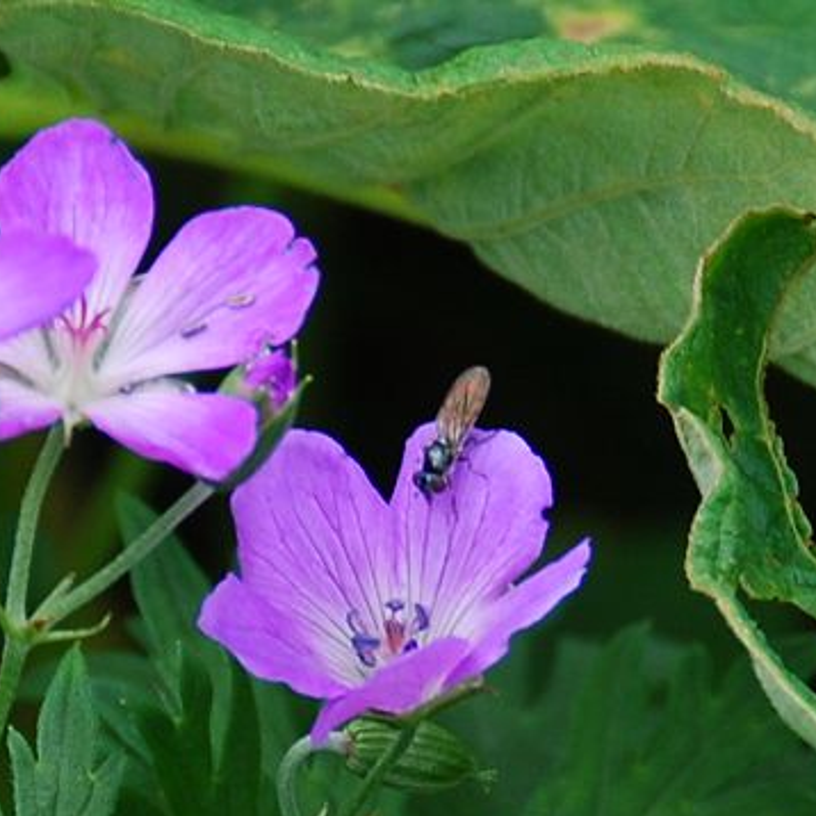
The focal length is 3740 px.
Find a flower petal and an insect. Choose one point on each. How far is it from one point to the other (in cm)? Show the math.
Flower petal: at (311, 559), depth ~ 23.9 cm
Insect: at (452, 429), depth ~ 24.0 cm
Gap in the image plane ~ 1.2 cm
Depth gap = 24.0 - 23.9 = 0.1 cm
Distance = sqrt(gap in the image plane**2 + depth gap**2) = sqrt(1.2**2 + 0.1**2) = 1.2 cm
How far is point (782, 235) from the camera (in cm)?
26.3
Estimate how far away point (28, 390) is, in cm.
23.2
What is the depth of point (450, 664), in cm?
22.6
